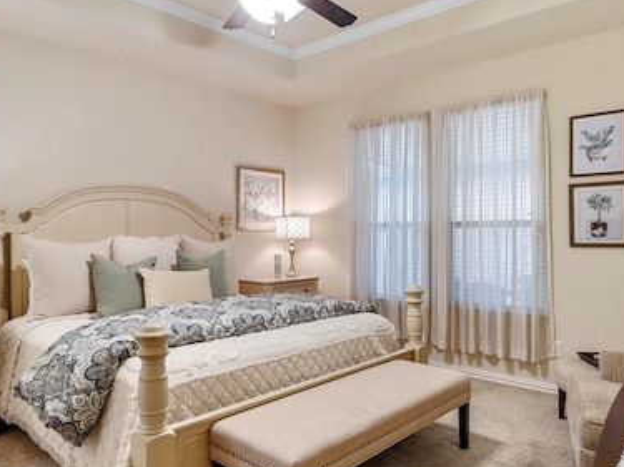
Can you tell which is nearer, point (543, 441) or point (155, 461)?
point (155, 461)

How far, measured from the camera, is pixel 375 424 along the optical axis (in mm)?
2002

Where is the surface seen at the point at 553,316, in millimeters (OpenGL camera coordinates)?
(1797, -618, -3547)

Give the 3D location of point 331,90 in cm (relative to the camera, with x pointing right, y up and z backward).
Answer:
(20, 138, -464)

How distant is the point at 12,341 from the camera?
2.96 m

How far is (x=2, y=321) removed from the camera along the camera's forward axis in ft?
10.7

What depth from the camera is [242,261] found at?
4.82 meters

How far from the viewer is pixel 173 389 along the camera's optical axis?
6.36 feet

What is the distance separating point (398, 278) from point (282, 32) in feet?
7.67

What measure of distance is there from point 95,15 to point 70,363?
224 centimetres

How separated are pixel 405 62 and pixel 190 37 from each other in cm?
167

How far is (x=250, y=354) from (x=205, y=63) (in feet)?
8.70

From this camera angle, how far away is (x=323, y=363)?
2547 mm

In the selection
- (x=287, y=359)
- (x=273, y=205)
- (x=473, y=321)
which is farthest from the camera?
(x=273, y=205)

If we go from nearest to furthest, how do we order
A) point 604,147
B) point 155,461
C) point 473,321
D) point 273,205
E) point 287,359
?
1. point 155,461
2. point 287,359
3. point 604,147
4. point 473,321
5. point 273,205

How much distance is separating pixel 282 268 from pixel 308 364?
2.57 metres

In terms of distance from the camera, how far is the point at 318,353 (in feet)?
8.31

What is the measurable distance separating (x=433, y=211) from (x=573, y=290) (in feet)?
4.07

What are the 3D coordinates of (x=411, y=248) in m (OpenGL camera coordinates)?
(0.90, -0.13, -4.30)

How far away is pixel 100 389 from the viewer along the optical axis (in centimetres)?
197

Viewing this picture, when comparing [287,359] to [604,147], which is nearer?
[287,359]

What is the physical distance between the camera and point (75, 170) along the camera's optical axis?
372 centimetres
